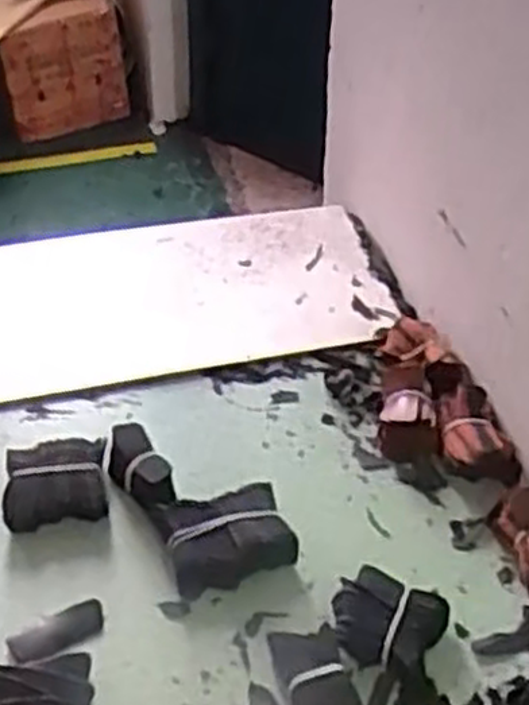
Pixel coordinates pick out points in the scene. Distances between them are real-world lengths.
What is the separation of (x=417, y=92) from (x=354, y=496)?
38.6cm

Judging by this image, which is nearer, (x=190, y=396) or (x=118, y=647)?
(x=118, y=647)

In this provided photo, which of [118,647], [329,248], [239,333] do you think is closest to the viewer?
[118,647]

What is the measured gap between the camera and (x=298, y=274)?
0.977 metres

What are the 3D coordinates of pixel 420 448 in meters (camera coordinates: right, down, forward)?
(0.128, 0.077, 0.801)

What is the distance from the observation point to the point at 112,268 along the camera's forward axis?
3.261 ft

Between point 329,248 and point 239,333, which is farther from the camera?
point 329,248

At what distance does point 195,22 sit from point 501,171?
2.185 m

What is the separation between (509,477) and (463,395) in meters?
0.078

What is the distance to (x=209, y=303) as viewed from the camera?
0.932m

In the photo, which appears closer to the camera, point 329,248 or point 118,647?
point 118,647

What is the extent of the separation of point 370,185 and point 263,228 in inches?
4.91

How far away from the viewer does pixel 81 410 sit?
2.718 ft

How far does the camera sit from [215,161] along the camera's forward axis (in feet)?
8.551

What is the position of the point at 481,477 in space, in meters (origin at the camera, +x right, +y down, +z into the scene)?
(0.174, 0.099, 0.789)

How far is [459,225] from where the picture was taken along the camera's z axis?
822mm

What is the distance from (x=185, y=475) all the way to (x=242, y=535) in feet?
0.260

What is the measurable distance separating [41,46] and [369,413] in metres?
2.084

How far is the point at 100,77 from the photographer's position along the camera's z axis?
2661mm

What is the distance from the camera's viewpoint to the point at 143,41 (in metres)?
2.697

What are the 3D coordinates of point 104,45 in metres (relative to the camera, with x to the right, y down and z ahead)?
(-0.455, -0.874, 2.611)

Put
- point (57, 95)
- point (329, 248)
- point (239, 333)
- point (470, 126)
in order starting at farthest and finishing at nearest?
point (57, 95) > point (329, 248) > point (239, 333) > point (470, 126)

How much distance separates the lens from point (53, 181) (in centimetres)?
253.8
